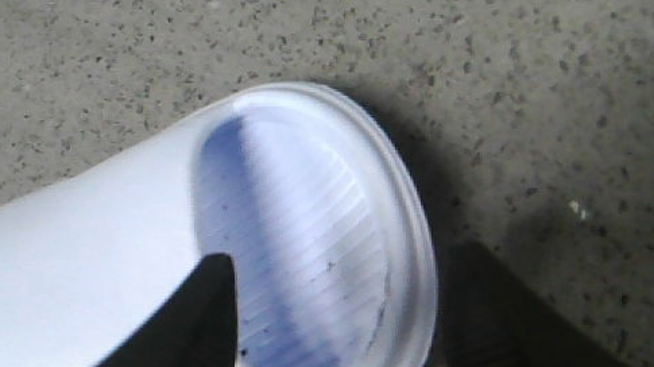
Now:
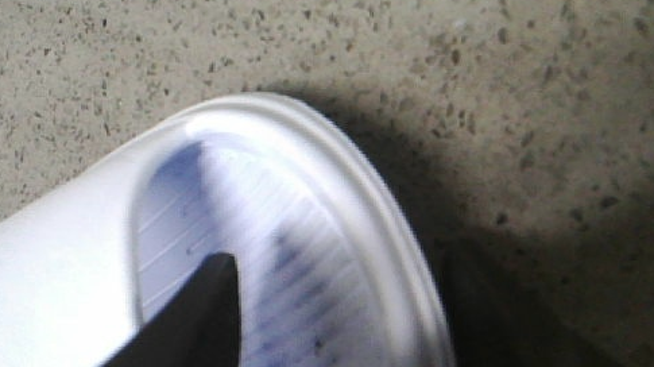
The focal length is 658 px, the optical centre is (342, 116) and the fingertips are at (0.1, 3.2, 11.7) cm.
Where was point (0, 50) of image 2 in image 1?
[56, 56]
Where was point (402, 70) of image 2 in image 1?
[390, 89]
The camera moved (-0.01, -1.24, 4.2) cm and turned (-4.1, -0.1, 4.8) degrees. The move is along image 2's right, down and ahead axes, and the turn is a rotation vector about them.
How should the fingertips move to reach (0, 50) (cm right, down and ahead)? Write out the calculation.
In image 1: (56, 56)
Lens distortion: small
With the camera's turn undone = (56, 56) rotated by (4.1, 0.1, -4.8) degrees = (49, 33)
Disparity in x = 49 - 0 = 49 px
Pixels from centre = 49 - 342 = -293 px
Depth = (focal length · move right - pixels from centre · move ahead) / disparity = (658 · (-0.01) - (-293) · 4.2) / 49 = (-6.58 - (-1230.6)) / 49 = 1224.02 / 49 = 25.0 cm
Right of the camera = (x - centre x) · depth / focal length = (0 - 342) · 25.0 / 658 = -13.0 cm
Down from the camera = (y - centre y) · depth / focal length = (50 - 116) · 25.0 / 658 = -2.5 cm
Offset = (right, down, depth) - fingertips = (-13.0, -2.5, 25.0) - (0.1, 3.2, 11.7) = (-13.1, -5.7, 13.3) cm
Between the fingers? no
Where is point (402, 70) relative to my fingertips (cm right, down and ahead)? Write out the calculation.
In image 1: (390, 89)
Lens distortion: small
With the camera's turn undone = (390, 89) rotated by (4.1, 0.1, -4.8) degrees = (387, 38)
Disparity in y = 38 - 70 = -32 px
Pixels from centre = 38 - 116 = -78 px
Depth = (focal length · move down - pixels from centre · move ahead) / disparity = (658 · (-1.24) - (-78) · 4.2) / (-32) = (-815.92 - (-327.6)) / (-32) = -488.32 / (-32) = 15.3 cm
Right of the camera = (x - centre x) · depth / focal length = (402 - 342) · 15.3 / 658 = 1.4 cm
Down from the camera = (y - centre y) · depth / focal length = (70 - 116) · 15.3 / 658 = -1.1 cm
Offset = (right, down, depth) - fingertips = (1.4, -1.1, 15.3) - (0.1, 3.2, 11.7) = (1.3, -4.3, 3.6) cm
Between the fingers? no
